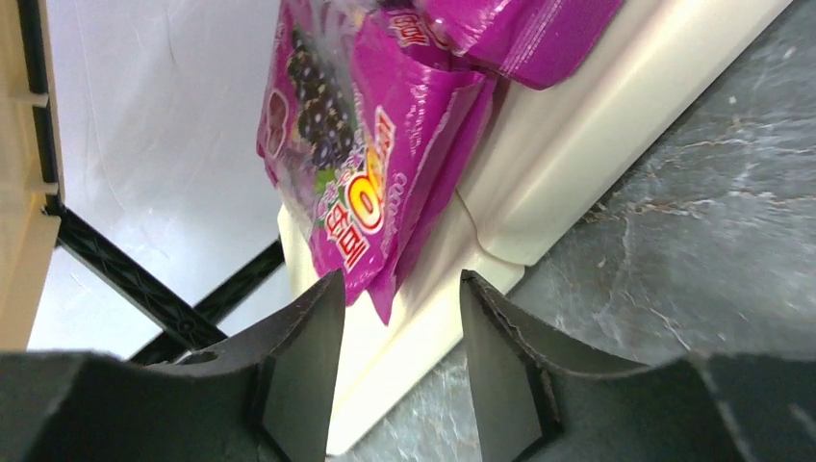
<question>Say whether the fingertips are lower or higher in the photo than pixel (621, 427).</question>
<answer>higher</answer>
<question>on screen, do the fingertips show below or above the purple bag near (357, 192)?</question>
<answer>below</answer>
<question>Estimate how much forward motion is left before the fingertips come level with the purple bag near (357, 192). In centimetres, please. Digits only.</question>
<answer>5.5</answer>
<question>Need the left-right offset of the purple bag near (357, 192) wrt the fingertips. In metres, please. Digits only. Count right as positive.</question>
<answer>-0.021</answer>
